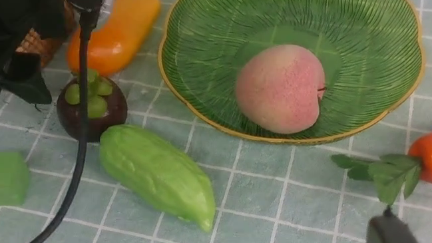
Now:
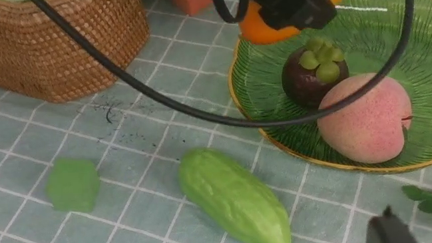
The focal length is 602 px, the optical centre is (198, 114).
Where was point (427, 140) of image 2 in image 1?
[354, 109]
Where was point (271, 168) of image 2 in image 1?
[205, 147]
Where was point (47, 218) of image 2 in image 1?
out of view
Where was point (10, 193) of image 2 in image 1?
out of view
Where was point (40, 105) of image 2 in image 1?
out of view
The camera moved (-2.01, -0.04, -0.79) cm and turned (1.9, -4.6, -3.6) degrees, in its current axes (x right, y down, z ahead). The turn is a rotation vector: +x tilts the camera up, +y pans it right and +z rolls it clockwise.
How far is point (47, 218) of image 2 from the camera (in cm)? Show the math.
Same point in image 1: out of view, so can't triangulate
Depth ≈ 55.2 cm
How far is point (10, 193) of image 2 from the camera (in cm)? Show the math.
Same point in image 1: out of view, so can't triangulate
Depth ≈ 57.6 cm
